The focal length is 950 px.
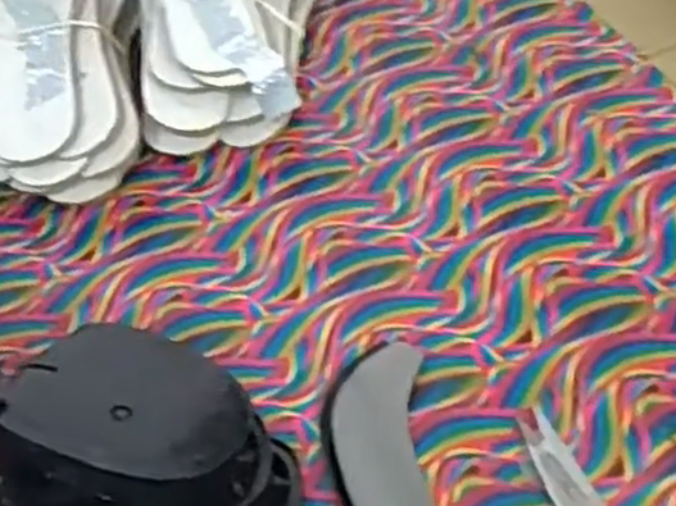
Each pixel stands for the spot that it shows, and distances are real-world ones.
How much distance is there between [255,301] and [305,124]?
0.147 meters

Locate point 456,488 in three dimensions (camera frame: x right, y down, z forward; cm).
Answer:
(5.5, 11.0, 45.8)

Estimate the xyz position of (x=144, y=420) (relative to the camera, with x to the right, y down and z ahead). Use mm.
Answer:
(-85, 73, 421)

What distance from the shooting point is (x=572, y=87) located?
63.1 cm

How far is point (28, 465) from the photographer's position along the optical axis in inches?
15.66

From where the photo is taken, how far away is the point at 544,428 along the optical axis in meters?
0.472

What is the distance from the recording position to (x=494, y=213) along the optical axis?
22.20 inches

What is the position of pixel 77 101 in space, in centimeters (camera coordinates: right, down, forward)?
(-16.2, -9.5, 58.6)

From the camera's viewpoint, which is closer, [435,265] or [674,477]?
[674,477]

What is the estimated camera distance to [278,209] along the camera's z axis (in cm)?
58.1

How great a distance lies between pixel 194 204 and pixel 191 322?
9.3 centimetres

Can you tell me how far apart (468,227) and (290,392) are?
147mm

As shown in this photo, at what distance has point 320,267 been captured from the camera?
54.9 cm

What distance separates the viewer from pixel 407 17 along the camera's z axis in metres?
0.696

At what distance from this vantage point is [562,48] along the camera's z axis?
66.0 cm

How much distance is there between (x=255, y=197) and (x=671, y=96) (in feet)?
0.906

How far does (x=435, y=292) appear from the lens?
1.744 feet

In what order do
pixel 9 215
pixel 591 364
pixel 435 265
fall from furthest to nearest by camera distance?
pixel 9 215 > pixel 435 265 > pixel 591 364

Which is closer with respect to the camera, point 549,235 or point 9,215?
point 549,235

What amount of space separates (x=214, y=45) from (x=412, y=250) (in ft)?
0.597

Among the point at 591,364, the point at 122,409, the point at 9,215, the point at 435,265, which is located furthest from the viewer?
the point at 9,215

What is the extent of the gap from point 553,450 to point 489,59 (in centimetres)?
29.9

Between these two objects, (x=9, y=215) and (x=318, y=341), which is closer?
(x=318, y=341)
